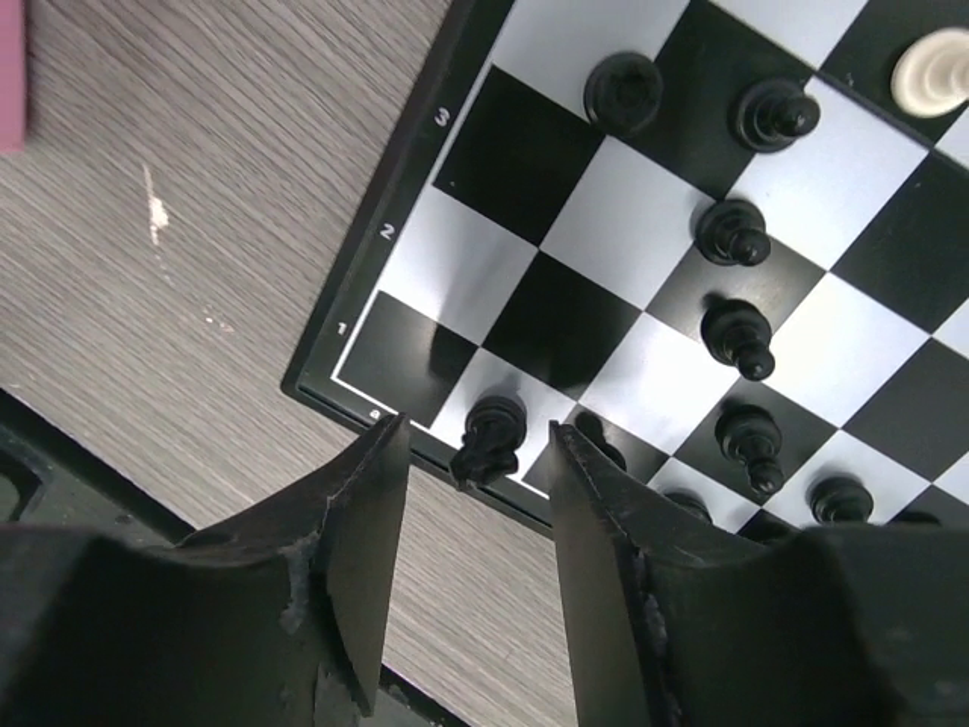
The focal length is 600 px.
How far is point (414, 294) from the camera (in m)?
0.160
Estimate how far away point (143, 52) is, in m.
0.160
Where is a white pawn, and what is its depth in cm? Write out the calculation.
Location: (930, 79)
Edge pixels: (930, 34), (930, 117)
Apparent size = 117 - 34 = 83 px
True size: about 1.6 cm
Depth = focal length * true size / apparent size = 600 * 1.6 / 83 = 11.6 cm
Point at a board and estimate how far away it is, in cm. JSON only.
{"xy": [520, 258], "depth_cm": 15.1}
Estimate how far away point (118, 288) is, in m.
0.190
